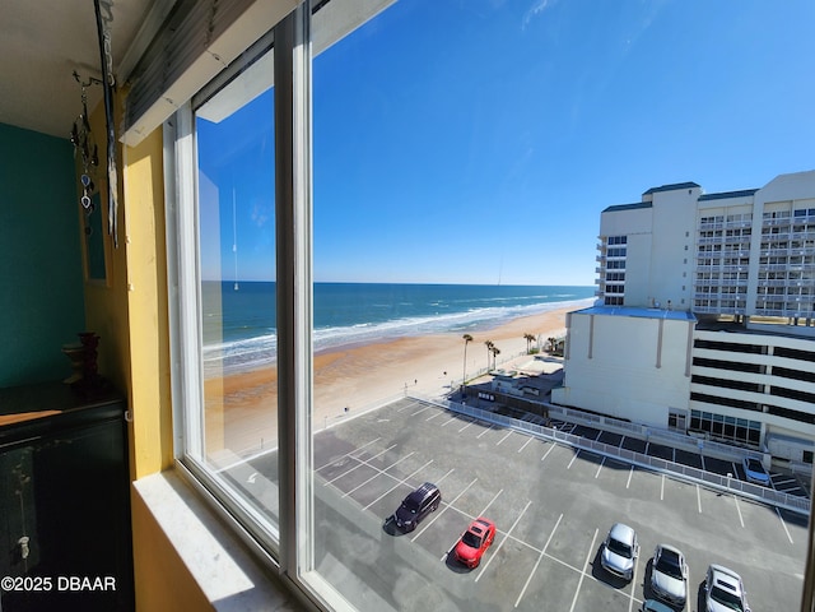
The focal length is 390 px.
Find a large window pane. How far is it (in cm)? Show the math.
Location: (238, 286)
Edges: (238, 75), (261, 515)
Size in the image = sqrt((261 - 238)**2 + (515 - 75)**2) = 441 px
Physical size ~ 113.2 cm
Depth = focal length * physical size / size in the image = 390 * 113.2 / 441 = 100.1 cm
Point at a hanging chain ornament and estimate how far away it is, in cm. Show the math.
Location: (85, 148)
Edges: (75, 72), (89, 214)
Size in the image = sqrt((89 - 75)**2 + (214 - 72)**2) = 143 px
Physical size ~ 44.5 cm
Depth = focal length * physical size / size in the image = 390 * 44.5 / 143 = 121.4 cm
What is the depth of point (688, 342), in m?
0.58
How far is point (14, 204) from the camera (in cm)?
128.7
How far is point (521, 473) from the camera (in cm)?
71.2
